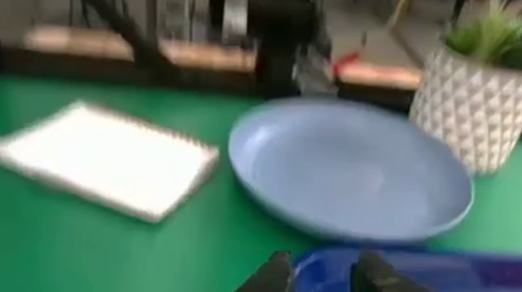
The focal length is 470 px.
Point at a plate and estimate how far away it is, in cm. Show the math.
Location: (340, 165)
Edge pixels: (230, 154), (473, 189)
Span in the image = √((473 - 230)² + (189 - 154)²) = 246 px
Real span ≈ 24.0 cm
Distance from the camera = focal length · real span / span in the image = 470 · 24.0 / 246 = 45.9 cm
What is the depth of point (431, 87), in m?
0.528
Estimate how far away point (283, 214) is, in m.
0.393
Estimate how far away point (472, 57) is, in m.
0.502
